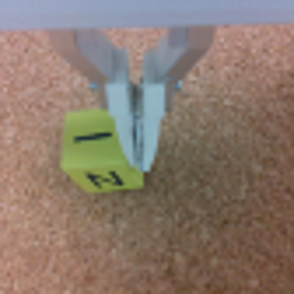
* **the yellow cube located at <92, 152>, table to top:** 5 cm
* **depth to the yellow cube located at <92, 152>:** 17 cm
